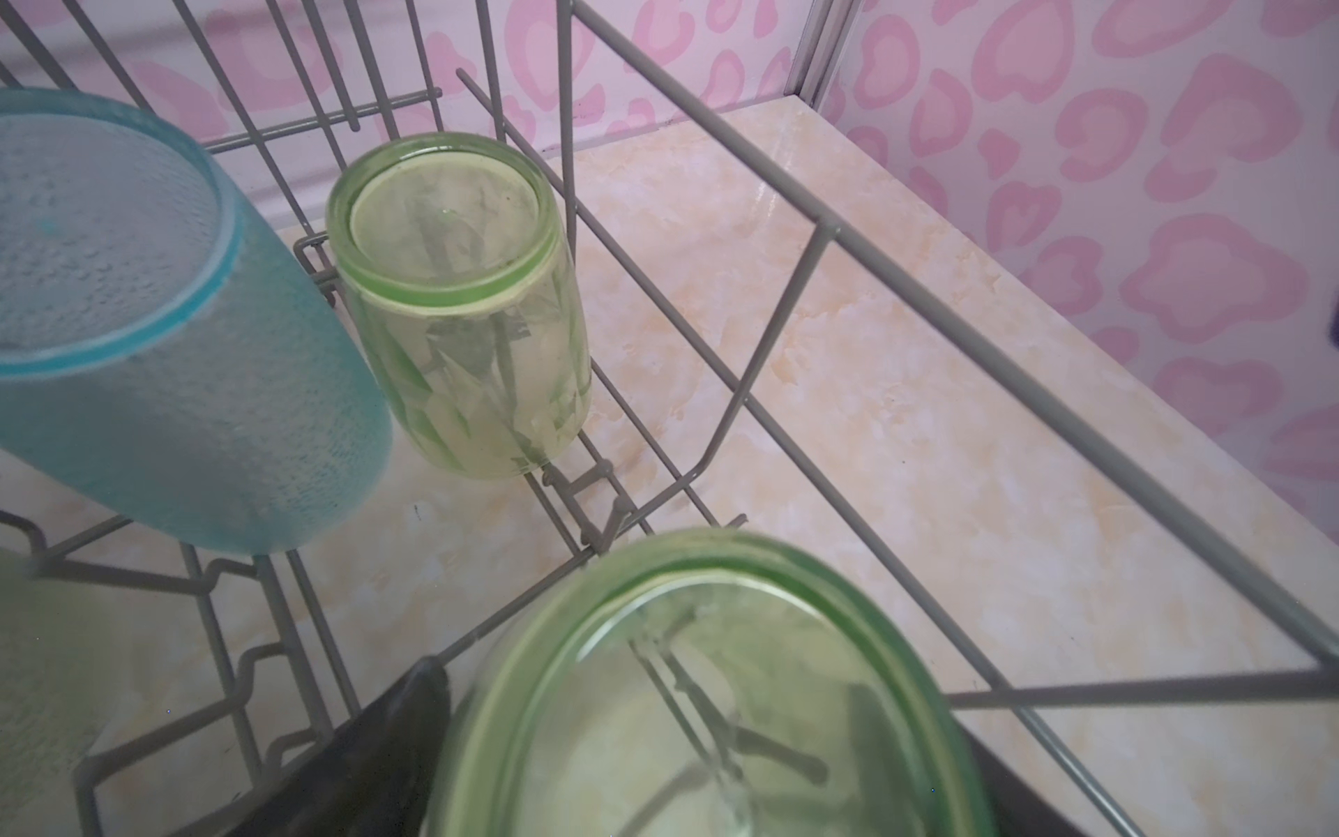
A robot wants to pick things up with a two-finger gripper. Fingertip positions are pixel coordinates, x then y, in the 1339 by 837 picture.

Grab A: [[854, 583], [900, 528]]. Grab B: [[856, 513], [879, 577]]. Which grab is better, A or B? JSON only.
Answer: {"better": "A", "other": "slips"}

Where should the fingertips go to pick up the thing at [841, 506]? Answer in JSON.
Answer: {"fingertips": [[847, 559], [888, 529]]}

